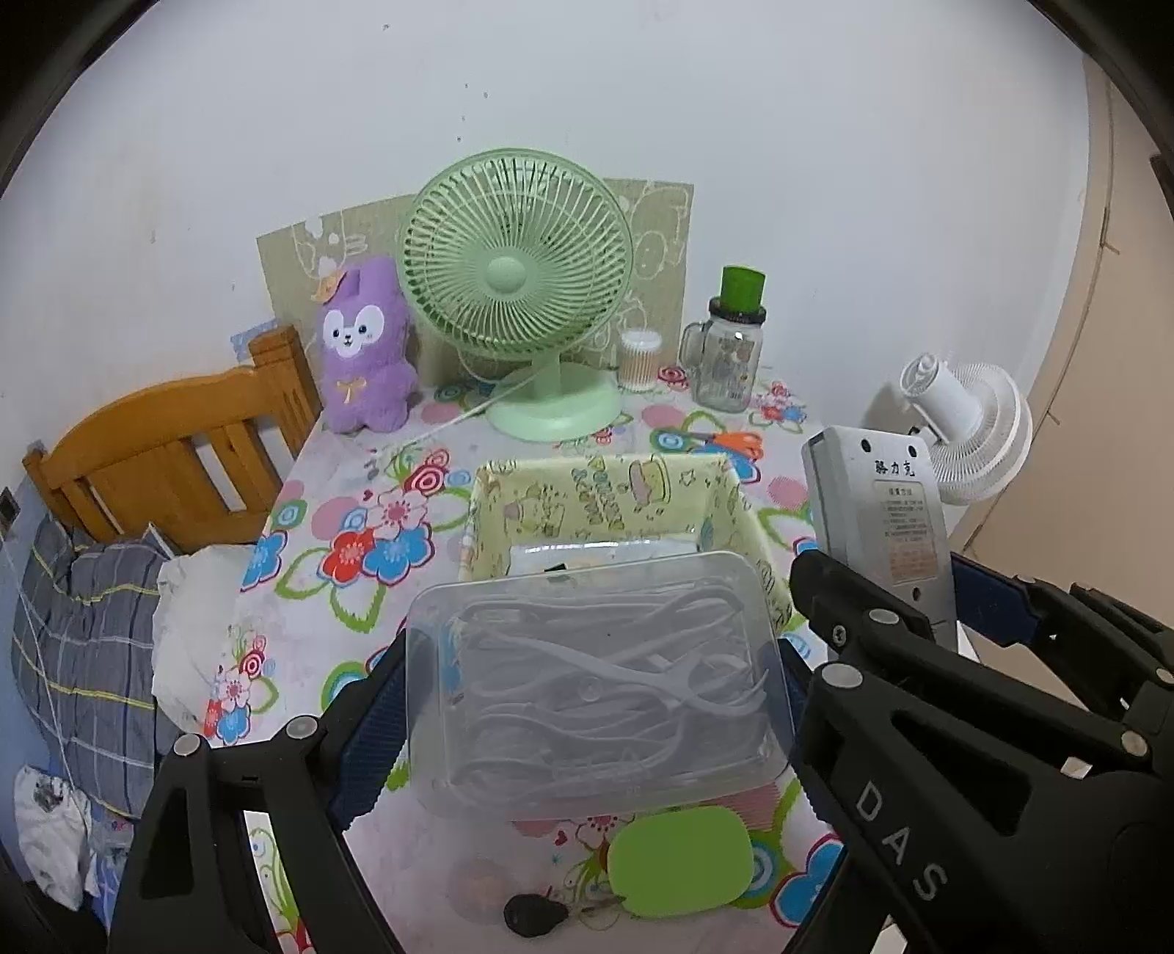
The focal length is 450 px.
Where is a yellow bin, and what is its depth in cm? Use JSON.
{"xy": [610, 492], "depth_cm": 35.4}
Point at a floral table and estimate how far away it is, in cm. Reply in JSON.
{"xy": [345, 514], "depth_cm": 43.2}
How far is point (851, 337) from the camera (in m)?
0.664
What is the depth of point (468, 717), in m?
0.094
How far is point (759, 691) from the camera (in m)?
0.096
